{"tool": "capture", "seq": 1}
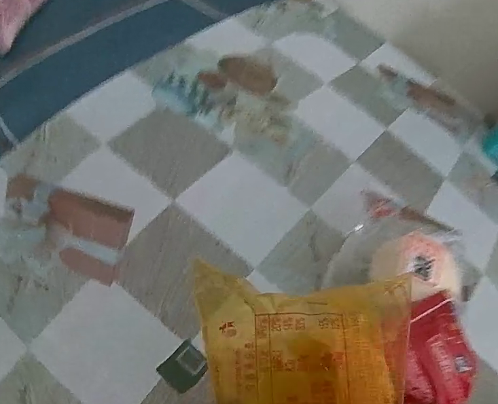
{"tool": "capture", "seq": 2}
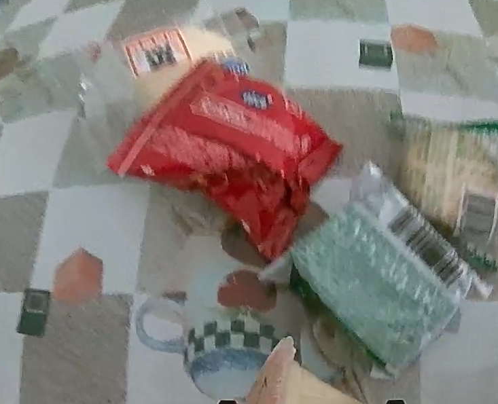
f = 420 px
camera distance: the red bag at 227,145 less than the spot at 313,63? yes
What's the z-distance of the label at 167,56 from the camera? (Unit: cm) 20.3
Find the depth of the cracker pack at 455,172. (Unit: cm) 17.5
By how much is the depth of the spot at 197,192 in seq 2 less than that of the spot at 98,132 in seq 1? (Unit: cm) 6.5
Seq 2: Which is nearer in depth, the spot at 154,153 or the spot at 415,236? spot at 415,236
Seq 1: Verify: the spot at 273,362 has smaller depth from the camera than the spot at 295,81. yes
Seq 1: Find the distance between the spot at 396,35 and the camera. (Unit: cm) 43.3
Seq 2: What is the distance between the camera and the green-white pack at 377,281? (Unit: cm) 14.7
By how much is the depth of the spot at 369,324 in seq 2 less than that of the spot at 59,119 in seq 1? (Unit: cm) 13.2
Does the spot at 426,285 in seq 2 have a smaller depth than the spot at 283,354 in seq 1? no
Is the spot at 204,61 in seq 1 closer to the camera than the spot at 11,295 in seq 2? no
